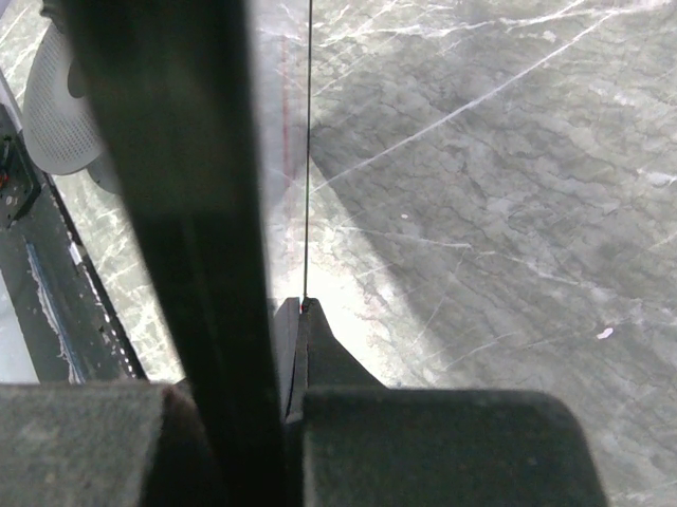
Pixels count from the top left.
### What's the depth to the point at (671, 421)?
approximately 22.3cm

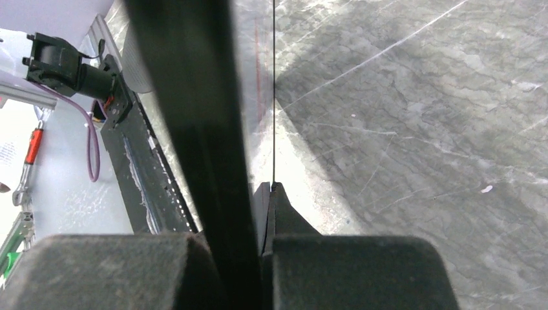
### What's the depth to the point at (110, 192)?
approximately 53.5cm

